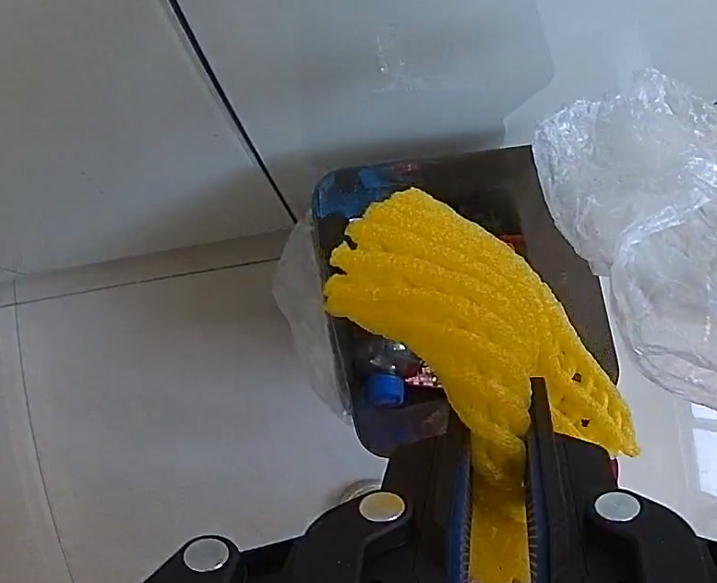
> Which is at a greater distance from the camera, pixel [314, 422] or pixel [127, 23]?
Probably pixel [314, 422].
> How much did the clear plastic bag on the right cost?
The photo can't show what the plastic bag cost.
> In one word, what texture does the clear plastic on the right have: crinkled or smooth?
crinkled
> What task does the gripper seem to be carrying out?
putting trash in a bin
